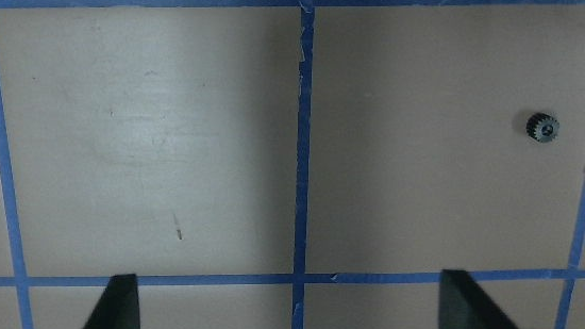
Work out whether, in its camera frame, the gripper shifts up or down to point straight at the small toothed gear at 540,127. Answer: Up from the camera's view.
What lateral correction lines the TCP up with the small toothed gear at 540,127? Measure in inches. Answer: I'd say 8.6 inches right.
How far forward along the approach axis does the small toothed gear at 540,127 sit relative to the gripper's fingertips? Measure in inches. Answer: About 9.2 inches, forward only.
